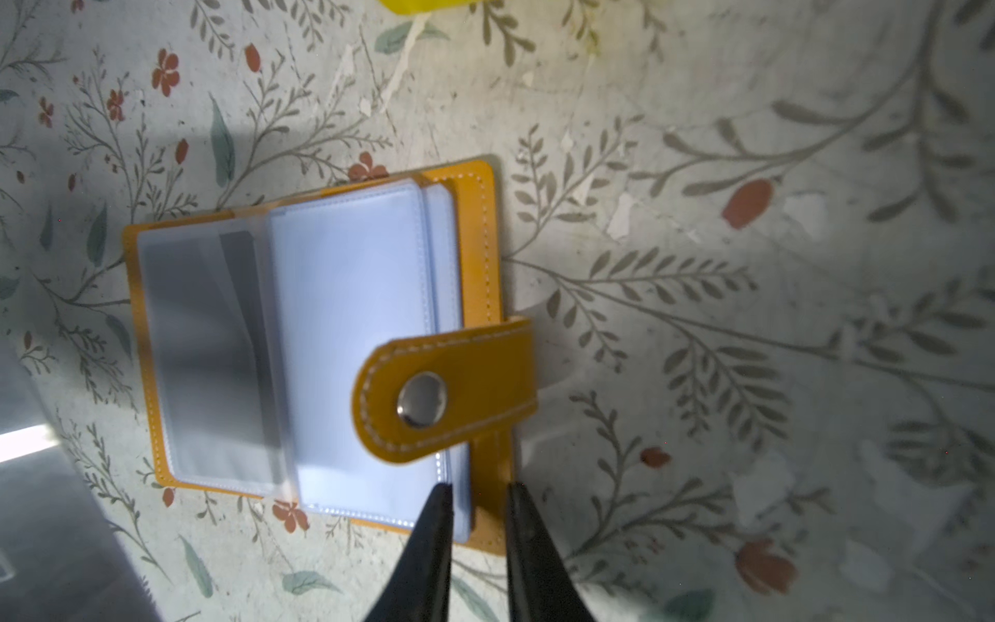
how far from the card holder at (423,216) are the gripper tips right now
74 mm
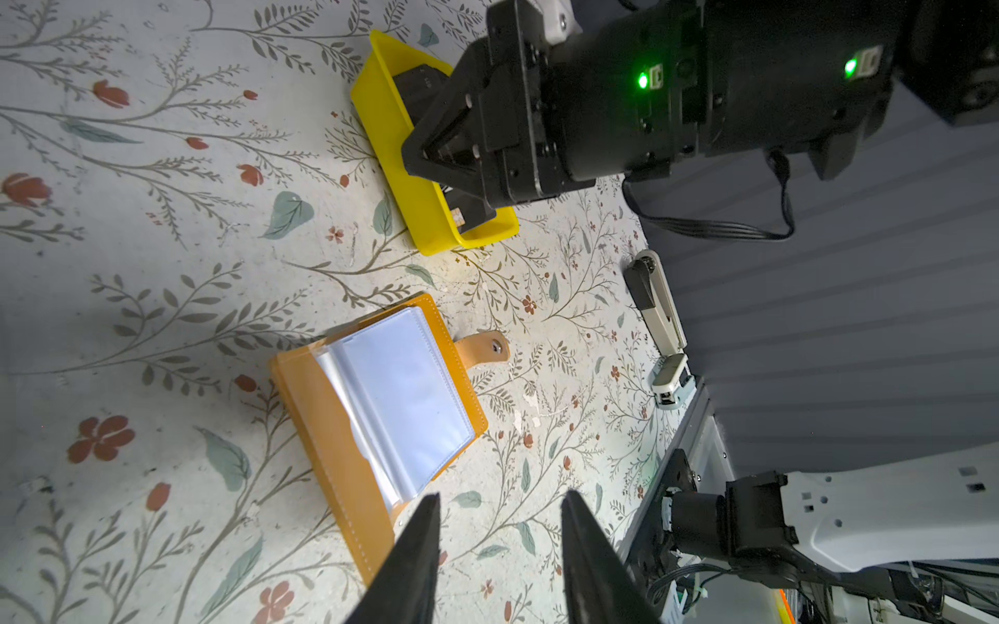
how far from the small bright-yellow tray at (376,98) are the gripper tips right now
229 mm
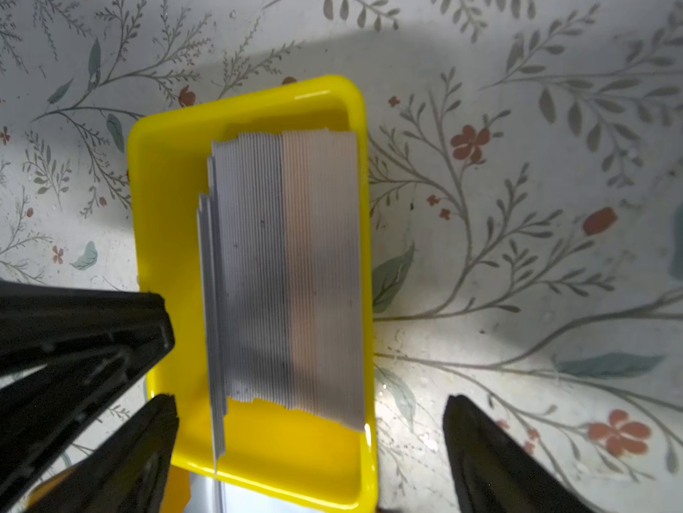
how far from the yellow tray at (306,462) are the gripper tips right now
40 mm
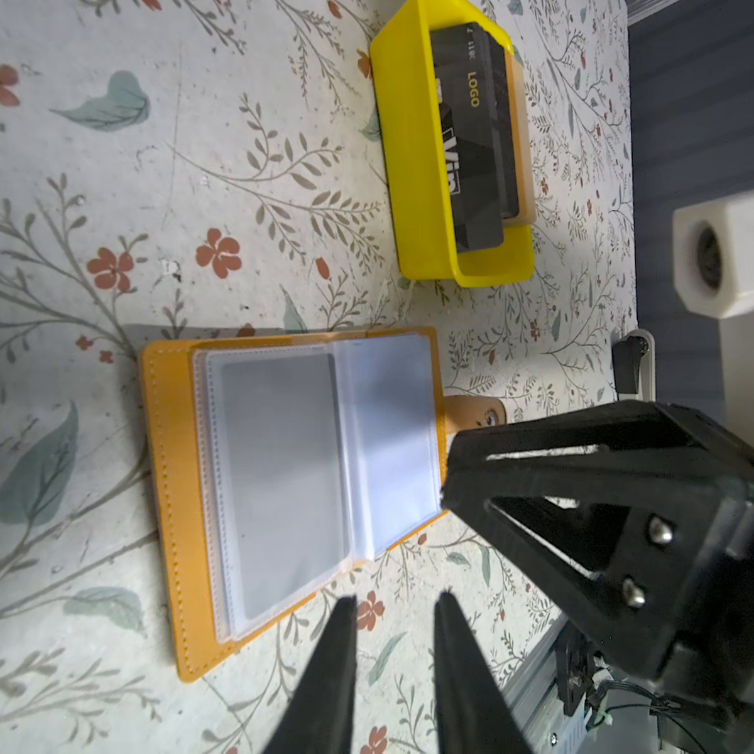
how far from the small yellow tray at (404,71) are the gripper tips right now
213 mm
